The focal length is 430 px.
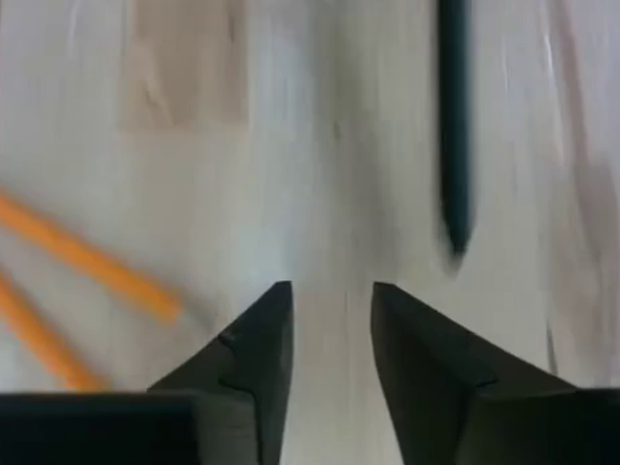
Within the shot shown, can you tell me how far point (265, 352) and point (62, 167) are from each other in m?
0.109

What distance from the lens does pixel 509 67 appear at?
0.137 meters

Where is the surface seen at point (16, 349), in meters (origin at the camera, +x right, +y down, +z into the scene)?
(-0.092, 0.037, 0.134)

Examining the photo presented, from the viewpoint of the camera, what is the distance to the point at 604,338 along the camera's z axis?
5.02 inches

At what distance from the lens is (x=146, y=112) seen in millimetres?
141

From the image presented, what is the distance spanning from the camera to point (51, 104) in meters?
0.142

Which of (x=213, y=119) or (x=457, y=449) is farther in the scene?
(x=213, y=119)

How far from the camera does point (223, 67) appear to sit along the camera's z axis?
0.141 meters

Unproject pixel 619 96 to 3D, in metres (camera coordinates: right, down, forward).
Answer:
(0.095, -0.042, 0.135)

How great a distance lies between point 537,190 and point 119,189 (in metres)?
0.130

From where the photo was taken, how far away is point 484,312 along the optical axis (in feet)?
0.425

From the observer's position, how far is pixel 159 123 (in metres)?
0.140

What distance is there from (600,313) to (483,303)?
0.034 metres

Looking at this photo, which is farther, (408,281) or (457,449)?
(408,281)

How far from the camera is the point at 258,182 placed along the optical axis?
0.136 metres

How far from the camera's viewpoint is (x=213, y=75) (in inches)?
5.55

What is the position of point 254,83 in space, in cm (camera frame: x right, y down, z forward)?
(-1.8, -4.8, 14.0)

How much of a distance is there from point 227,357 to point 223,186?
3.09 inches

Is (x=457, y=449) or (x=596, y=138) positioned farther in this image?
(x=596, y=138)

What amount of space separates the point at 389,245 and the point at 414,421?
61 millimetres

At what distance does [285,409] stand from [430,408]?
0.030 meters
